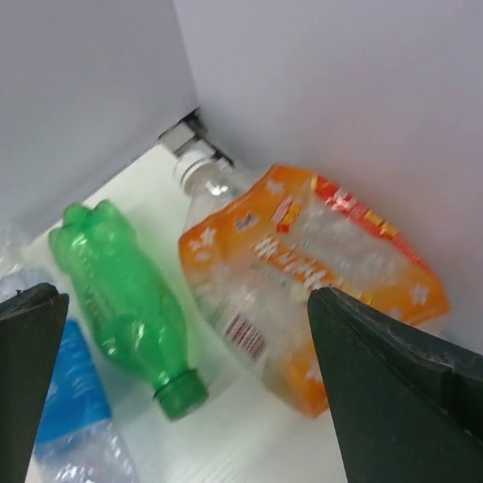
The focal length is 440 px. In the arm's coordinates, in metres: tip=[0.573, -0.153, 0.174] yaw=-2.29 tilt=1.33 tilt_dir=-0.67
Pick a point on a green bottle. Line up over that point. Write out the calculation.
Green bottle: at (127, 301)
Going straight down, the gripper lands at: (238, 373)
Offset right in the picture ≈ -0.061 m
Offset up in the picture ≈ 0.036 m
Picture right, in the arm's axes = (cos(yaw), sin(yaw)) = (cos(-2.29), sin(-2.29)) = (-0.659, -0.752)
Picture up, in the arm's axes = (-sin(yaw), cos(yaw)) = (0.752, -0.659)
Move = offset right × picture right + offset up × picture up = -0.061 × (-0.659, -0.752) + 0.036 × (0.752, -0.659) = (0.067, 0.022) m
Goal = tip + move = (0.573, -0.153) + (0.067, 0.022) = (0.640, -0.131) m
Distance to move = √(0.067² + 0.022²) = 0.071 m
Already lined up (within 0.02 m)? 0.071 ≥ 0.02, so no
